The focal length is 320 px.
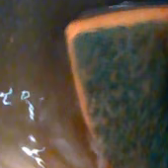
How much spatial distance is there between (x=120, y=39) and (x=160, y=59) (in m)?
0.012

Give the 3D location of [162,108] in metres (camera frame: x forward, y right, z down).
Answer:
(0.081, 0.020, 0.006)

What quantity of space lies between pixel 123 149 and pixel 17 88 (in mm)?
41

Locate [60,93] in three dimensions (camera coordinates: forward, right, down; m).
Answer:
(0.102, -0.006, 0.003)

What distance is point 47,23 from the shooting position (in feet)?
0.322

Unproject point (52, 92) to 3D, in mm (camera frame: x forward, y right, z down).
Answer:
(102, -9, 3)

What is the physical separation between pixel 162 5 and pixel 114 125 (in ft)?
0.119

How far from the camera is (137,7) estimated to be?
0.090m

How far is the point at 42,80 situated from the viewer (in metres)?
0.102

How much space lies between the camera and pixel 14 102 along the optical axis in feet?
0.347

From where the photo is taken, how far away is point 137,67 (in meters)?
0.082

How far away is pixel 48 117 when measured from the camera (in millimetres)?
104

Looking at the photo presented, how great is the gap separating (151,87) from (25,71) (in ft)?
0.133

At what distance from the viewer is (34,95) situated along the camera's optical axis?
4.09 inches

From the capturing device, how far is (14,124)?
10.7 cm

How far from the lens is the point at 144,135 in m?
0.080

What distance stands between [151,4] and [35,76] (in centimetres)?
4.1
